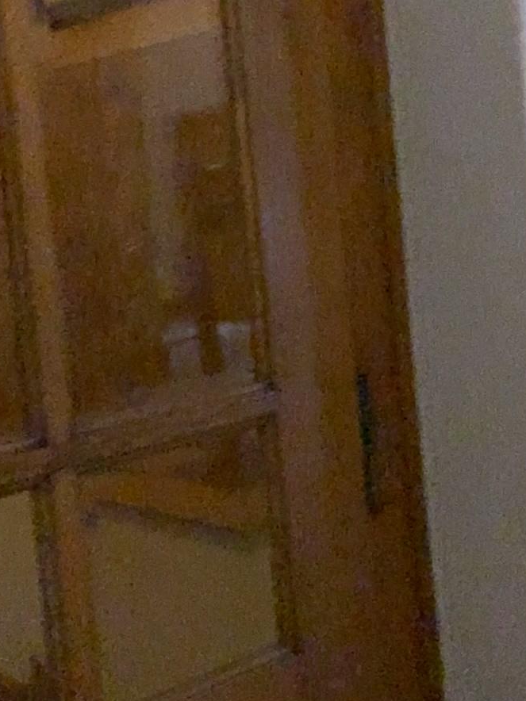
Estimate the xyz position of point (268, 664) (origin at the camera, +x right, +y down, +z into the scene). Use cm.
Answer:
(1, 44, 182)

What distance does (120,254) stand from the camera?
325 centimetres

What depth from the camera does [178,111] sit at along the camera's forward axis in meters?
3.00

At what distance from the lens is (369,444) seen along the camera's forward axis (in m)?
1.94

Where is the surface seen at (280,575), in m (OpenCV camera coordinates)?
(0.02, 0.32, 1.82)

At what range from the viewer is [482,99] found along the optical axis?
1.79 m

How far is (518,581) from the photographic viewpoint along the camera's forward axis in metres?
1.89

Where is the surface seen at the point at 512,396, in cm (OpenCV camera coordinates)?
(36, 7, 185)

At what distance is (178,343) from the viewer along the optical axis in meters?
3.13

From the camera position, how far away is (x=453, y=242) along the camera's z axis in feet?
6.15

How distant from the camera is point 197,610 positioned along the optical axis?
3.29 m

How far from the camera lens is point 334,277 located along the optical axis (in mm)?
1857
